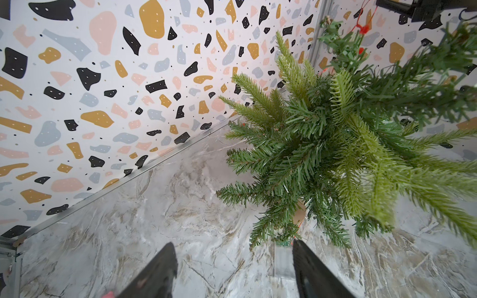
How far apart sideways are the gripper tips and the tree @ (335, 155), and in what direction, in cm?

Looks like 11.1 cm to the right.

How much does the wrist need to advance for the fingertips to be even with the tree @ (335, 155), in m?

0.103 m or so.

